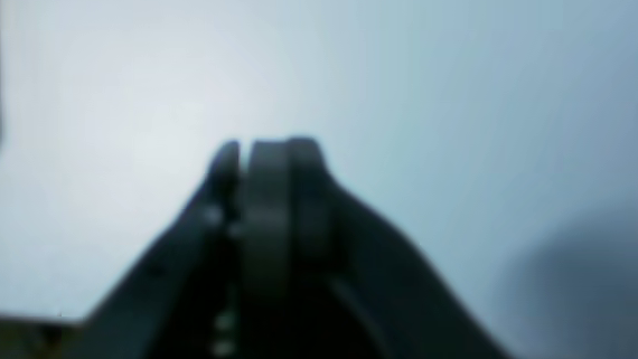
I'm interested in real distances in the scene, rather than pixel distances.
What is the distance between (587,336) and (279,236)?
0.396 feet

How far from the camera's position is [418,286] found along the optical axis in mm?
82

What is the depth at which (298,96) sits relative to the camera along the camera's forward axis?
19.8 cm

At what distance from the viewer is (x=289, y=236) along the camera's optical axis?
0.287ft

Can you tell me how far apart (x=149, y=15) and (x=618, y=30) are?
5.80 inches

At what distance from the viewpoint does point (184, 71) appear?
211mm

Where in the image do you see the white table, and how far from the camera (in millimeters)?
(568, 96), 176 millimeters

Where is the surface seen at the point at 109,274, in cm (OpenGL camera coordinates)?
(-7.6, -3.4, -21.4)

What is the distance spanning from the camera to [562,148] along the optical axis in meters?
0.176

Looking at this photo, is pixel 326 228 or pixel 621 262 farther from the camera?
pixel 621 262

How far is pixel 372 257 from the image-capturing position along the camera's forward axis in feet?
0.285

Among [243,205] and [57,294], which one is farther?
[57,294]

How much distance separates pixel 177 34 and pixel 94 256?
0.085m

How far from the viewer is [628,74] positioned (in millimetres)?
173

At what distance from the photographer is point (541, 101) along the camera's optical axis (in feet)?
0.585

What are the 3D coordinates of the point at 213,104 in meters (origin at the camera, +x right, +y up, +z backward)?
(-0.036, 0.025, -0.206)

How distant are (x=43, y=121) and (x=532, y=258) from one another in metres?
0.177
